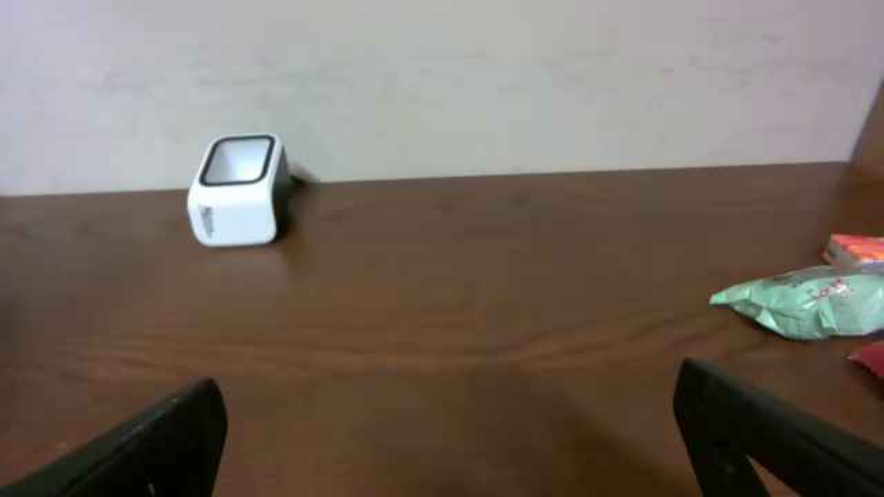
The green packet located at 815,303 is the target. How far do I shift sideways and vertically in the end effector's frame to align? 259 mm to the right and 91 mm down.
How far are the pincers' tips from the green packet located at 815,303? 336 mm.
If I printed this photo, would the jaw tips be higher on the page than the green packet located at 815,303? No.
